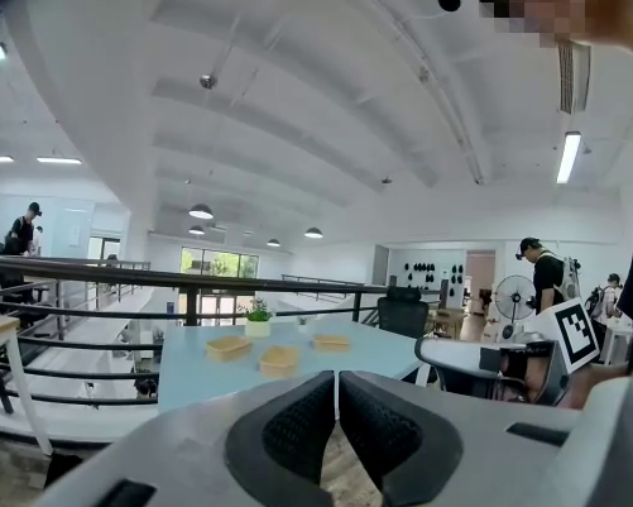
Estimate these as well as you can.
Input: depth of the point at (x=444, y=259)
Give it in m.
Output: It's 5.197 m away.
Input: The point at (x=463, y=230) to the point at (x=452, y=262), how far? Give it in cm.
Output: It comes to 192.0 cm.
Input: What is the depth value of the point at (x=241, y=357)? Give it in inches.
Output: Its depth is about 23.8 in.
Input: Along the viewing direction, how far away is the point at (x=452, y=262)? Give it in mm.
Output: The camera is 4989 mm from the point at (x=452, y=262).
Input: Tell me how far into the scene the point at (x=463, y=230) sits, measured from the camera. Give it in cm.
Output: That's 351.2 cm.
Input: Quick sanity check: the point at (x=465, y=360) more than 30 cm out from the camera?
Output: Nope.
